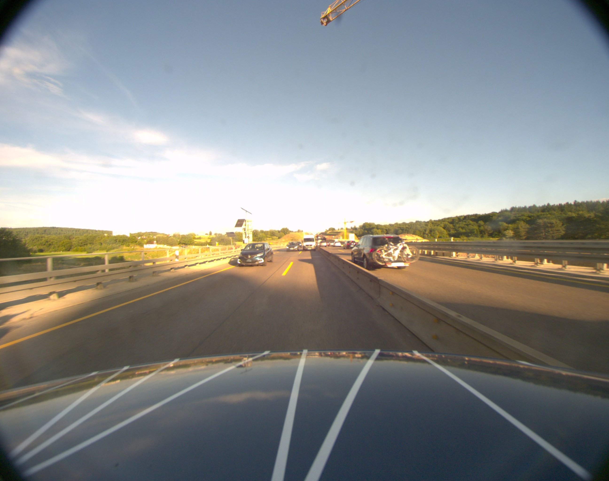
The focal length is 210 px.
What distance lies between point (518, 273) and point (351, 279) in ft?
23.9

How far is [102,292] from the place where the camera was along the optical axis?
291 inches

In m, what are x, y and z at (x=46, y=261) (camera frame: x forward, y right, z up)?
(6.99, -8.47, -0.60)

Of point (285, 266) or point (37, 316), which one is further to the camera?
point (285, 266)

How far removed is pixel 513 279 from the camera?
7900 millimetres

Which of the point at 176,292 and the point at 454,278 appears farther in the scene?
the point at 454,278

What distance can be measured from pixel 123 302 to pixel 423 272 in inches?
385

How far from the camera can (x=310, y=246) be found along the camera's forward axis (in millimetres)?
34491

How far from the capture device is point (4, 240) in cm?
3067

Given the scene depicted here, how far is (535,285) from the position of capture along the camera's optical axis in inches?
273

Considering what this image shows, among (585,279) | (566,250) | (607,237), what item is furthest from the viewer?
(607,237)

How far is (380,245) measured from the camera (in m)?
8.78

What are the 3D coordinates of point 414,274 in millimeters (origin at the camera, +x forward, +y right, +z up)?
(7465, 3799, -1110)

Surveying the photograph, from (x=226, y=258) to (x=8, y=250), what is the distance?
36.4 meters

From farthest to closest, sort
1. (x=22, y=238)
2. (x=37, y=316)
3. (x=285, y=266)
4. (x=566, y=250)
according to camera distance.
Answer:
(x=22, y=238) > (x=285, y=266) > (x=566, y=250) > (x=37, y=316)

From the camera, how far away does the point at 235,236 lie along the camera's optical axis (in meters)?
30.5

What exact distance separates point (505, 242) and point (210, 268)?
17652mm

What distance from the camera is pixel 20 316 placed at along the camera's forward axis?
5.15 metres

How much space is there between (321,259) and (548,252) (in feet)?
41.7

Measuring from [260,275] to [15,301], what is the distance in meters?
7.38

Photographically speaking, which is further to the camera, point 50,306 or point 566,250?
point 566,250

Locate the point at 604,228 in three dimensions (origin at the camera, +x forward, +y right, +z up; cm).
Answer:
(6155, 8589, 408)

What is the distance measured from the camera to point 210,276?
11.0m
